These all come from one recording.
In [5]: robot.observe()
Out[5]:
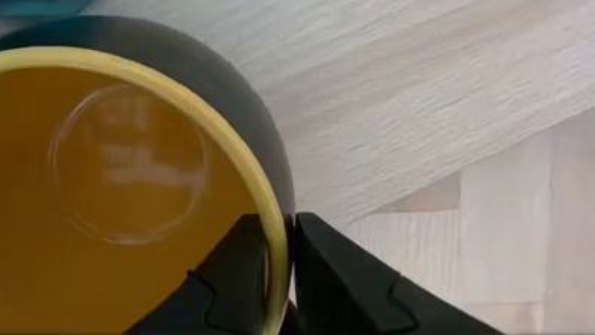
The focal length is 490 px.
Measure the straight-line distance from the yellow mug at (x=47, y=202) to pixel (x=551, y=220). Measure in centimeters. 24.5
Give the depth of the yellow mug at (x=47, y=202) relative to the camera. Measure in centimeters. 15.2
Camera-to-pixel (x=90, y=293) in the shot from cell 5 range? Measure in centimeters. 14.2
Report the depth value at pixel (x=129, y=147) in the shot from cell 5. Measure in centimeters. 16.3
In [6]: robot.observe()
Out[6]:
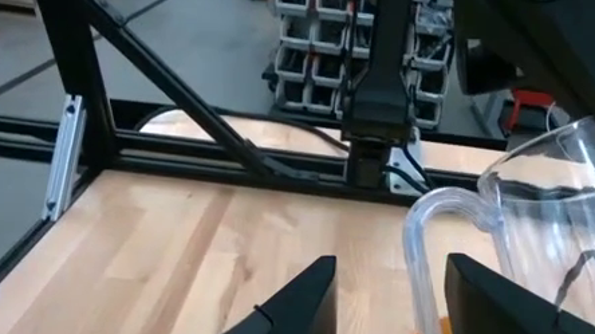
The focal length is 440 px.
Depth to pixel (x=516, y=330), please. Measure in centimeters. 6.4
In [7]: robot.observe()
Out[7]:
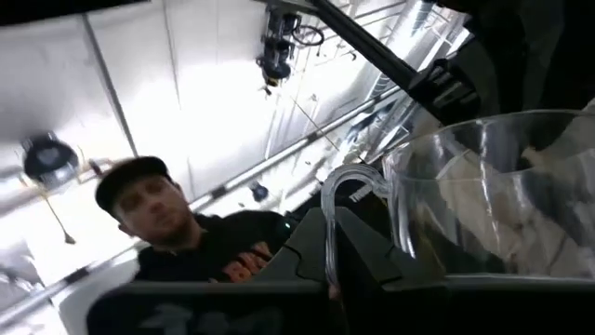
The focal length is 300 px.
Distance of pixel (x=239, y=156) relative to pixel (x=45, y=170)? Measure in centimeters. 200.0
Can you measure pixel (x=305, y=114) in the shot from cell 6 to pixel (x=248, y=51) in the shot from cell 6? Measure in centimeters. 107.6
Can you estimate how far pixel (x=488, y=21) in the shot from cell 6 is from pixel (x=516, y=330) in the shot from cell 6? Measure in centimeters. 8.8
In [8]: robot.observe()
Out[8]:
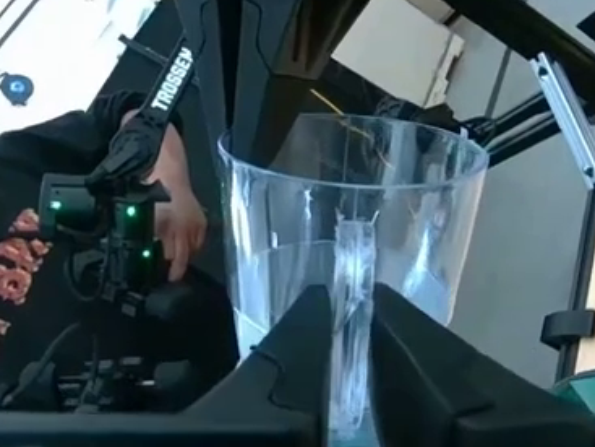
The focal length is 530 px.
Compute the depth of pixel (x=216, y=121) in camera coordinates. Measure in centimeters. 15.1
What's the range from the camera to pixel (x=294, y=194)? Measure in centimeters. 12.0
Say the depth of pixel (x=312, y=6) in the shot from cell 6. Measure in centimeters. 204.7
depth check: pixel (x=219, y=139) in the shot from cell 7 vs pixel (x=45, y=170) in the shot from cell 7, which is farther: pixel (x=219, y=139) in the shot from cell 7
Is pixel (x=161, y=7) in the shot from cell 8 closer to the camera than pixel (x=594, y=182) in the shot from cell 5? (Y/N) N
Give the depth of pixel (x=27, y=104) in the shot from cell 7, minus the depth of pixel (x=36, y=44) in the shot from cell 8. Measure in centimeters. -80.4
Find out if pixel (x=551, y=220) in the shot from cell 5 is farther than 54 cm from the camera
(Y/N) N
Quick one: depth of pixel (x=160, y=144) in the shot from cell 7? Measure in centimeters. 283.9
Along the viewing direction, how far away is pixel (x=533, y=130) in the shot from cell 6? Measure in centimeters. 242.0
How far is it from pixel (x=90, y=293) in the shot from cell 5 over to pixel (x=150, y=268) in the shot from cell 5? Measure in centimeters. 2.1
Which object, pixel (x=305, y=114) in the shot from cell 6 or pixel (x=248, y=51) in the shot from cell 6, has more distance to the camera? pixel (x=248, y=51) in the shot from cell 6
